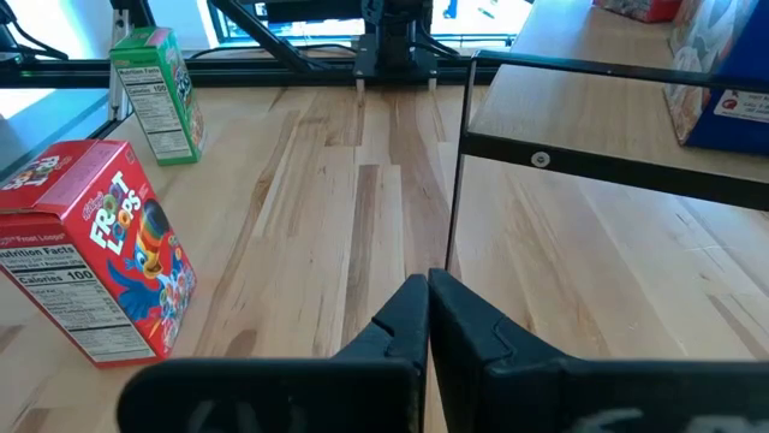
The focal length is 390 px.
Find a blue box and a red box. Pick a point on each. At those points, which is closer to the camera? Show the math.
Blue box: pixel (719, 41), depth ~ 15.3 cm
Red box: pixel (94, 260), depth ~ 18.9 cm
Depths: 15.3 < 18.9
Answer: blue box
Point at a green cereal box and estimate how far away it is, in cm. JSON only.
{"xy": [148, 60], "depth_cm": 35.4}
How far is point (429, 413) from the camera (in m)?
0.223
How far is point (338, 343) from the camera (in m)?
0.257
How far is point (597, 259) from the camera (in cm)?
31.5
